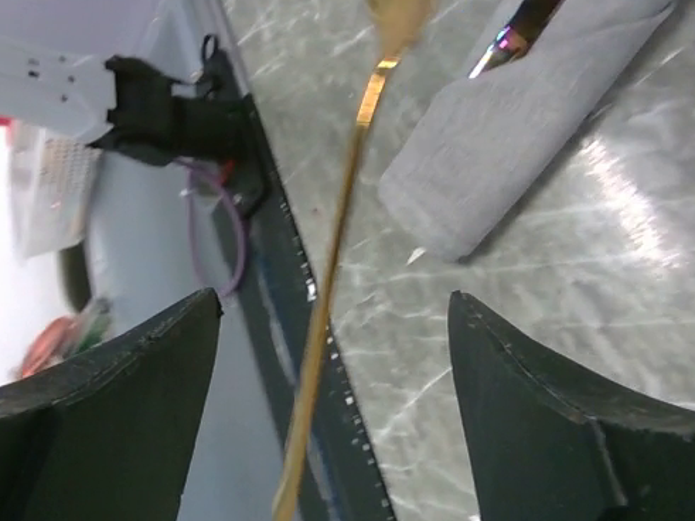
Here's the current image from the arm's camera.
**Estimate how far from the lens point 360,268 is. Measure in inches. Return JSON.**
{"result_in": 17.5}

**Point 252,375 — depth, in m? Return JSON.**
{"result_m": 0.565}

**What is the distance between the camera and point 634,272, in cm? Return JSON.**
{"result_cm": 28.2}

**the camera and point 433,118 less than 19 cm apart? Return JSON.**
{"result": false}

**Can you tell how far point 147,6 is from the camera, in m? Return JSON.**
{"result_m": 0.756}

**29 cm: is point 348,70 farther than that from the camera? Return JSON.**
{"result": true}

